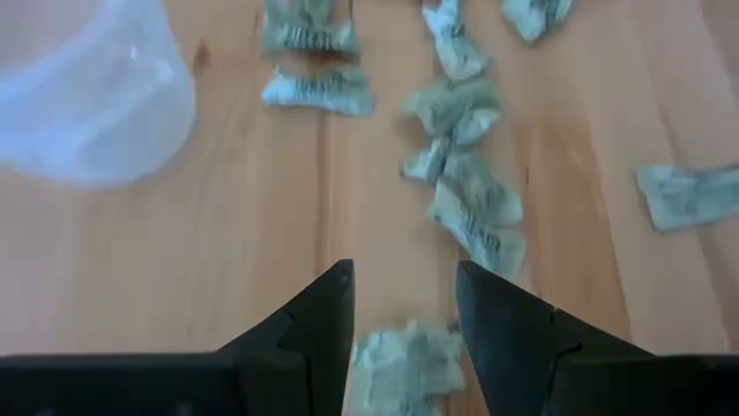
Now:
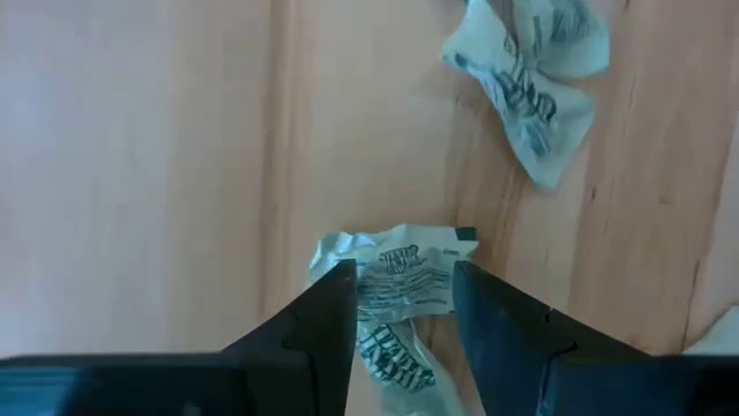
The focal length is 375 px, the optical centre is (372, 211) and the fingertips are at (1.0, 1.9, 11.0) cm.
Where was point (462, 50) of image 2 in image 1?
[437, 213]
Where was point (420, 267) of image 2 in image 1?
[430, 352]
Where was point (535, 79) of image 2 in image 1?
[483, 226]
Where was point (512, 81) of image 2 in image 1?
[468, 228]
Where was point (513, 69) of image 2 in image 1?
[468, 221]
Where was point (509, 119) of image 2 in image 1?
[472, 251]
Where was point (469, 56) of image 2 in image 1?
[442, 216]
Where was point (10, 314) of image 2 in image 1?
out of view
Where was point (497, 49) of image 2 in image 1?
[457, 210]
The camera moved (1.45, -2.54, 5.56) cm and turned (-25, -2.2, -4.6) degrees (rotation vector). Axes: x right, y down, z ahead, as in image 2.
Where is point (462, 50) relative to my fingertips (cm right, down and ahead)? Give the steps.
In image 1: (437, 213)
Lens distortion: small
Corrected for the turn = (437, 213) rotated by (25, 2.2, 4.6) degrees = (466, 45)
Parallax in y = 45 - 50 = -5 px, too small to triangulate
Depth by eye ≈ 9.8 cm
Right of the camera = (x - centre x) × depth / focal length = (462 - 372) × 9.8 / 375 = 2.4 cm
Down from the camera = (y - centre y) × depth / focal length = (50 - 211) × 9.8 / 375 = -4.2 cm
Offset = (right, down, depth) - fingertips = (2.4, -4.2, 9.8) - (1.0, 1.9, 11.0) = (1.4, -6.1, -1.2) cm
Between the fingers? no
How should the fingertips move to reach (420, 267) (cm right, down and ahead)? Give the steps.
In image 1: (430, 352)
Lens distortion: small
Corrected for the turn = (430, 352) rotated by (25, 2.2, 4.6) degrees = (436, 187)
Parallax in y = 187 - 267 = -80 px
Pixels from centre = 187 - 211 = -24 px
Depth = (focal length × move down - pixels from centre × move ahead) / parallax = (375 × (-2.54) - (-24) × 5.56) / (-80) = (-952.5 - (-133.44)) / (-80) = -819.06 / (-80) = 10.2 cm
Right of the camera = (x - centre x) × depth / focal length = (420 - 372) × 10.2 / 375 = 1.3 cm
Down from the camera = (y - centre y) × depth / focal length = (267 - 211) × 10.2 / 375 = 1.5 cm
Offset = (right, down, depth) - fingertips = (1.3, 1.5, 10.2) - (1.0, 1.9, 11.0) = (0.3, -0.4, -0.8) cm
Between the fingers? yes
